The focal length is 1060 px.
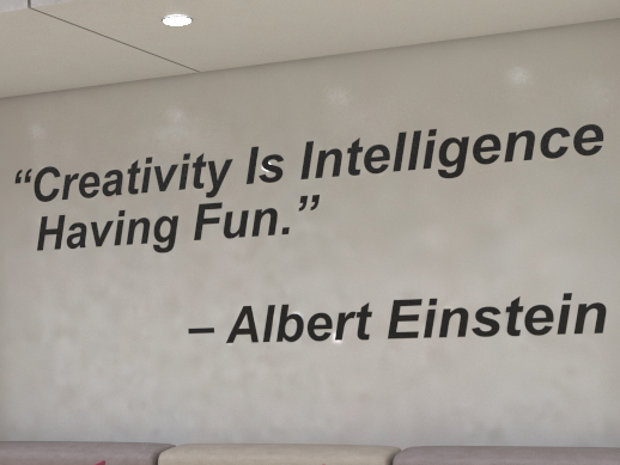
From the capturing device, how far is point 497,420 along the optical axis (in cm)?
773

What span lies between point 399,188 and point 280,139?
1.05 m

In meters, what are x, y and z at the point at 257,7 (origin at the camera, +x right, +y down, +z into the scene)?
(-0.33, -1.41, 6.66)

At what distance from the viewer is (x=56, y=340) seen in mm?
9034

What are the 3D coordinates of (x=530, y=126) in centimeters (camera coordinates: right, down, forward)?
(159, -77, 770)

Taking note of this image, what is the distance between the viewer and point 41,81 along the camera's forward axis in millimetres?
8620

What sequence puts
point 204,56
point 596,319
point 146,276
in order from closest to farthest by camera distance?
point 596,319 → point 204,56 → point 146,276

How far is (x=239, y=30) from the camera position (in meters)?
7.23

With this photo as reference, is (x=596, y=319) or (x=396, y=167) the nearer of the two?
(x=596, y=319)

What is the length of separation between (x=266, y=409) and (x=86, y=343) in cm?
171

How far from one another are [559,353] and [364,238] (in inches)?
65.8

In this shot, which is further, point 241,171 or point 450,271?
point 241,171

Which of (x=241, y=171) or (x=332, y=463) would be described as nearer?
(x=332, y=463)

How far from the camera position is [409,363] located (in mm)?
7959

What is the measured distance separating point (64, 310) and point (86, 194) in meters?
1.01

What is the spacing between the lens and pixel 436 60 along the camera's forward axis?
795 cm

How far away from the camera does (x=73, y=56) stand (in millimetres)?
7761

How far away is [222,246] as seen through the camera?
8517 millimetres

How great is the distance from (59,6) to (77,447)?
145 inches

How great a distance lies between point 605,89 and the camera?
24.7 ft

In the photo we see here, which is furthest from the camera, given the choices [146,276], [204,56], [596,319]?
[146,276]

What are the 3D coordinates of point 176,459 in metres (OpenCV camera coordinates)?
(-1.01, 1.72, 7.97)

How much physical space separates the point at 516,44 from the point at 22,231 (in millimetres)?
4455
